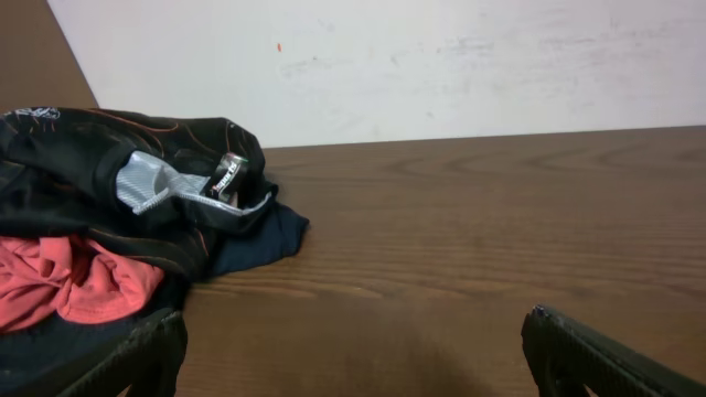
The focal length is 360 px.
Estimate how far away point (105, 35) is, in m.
0.573
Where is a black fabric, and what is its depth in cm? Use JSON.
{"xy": [67, 147], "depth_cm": 29.2}
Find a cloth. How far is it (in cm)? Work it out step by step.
Pixel: (64, 276)
Endpoints: (80, 239), (81, 322)
Span in the image = sqrt((81 - 80)**2 + (322 - 239)**2) = 83 px
Actual span ~ 6.6 cm
Depth = focal length * actual span / span in the image = 360 * 6.6 / 83 = 28.6 cm
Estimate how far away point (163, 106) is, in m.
0.627
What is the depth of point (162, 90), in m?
0.613
